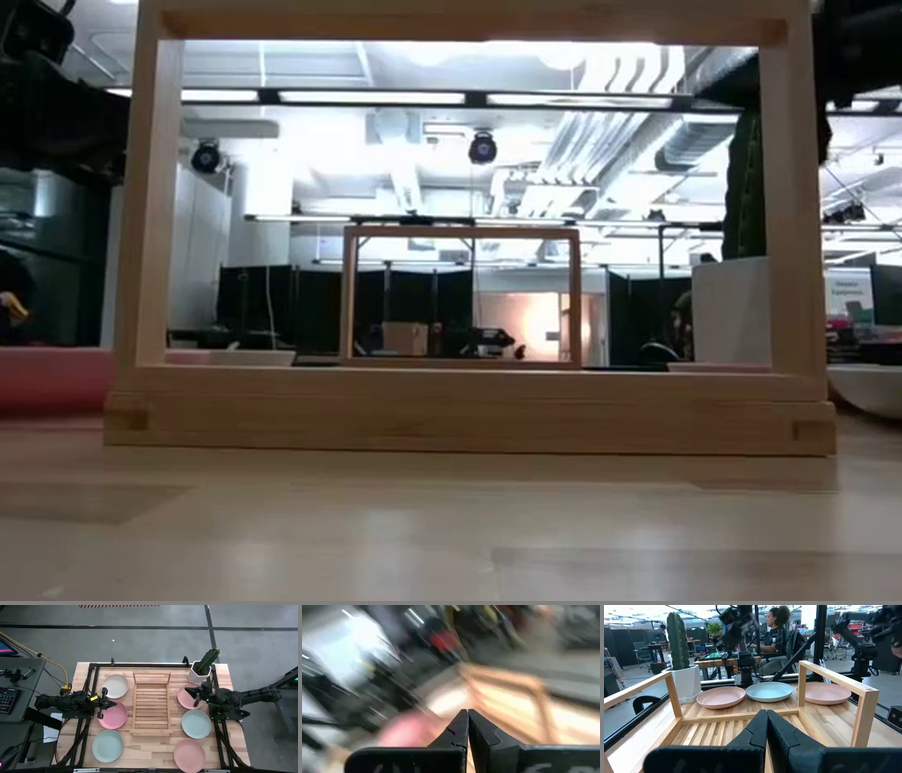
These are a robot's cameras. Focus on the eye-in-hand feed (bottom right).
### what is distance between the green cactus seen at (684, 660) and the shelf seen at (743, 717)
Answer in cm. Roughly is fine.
That's roughly 35 centimetres.

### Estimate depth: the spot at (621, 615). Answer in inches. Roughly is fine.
Close to 155 inches.

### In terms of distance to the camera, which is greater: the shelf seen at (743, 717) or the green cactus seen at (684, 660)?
The green cactus sits farther back.

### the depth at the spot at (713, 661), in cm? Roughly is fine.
That's 164 centimetres.

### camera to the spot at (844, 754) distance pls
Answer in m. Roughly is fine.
Its depth is about 0.03 metres.

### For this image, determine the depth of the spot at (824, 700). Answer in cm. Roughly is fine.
51 centimetres.

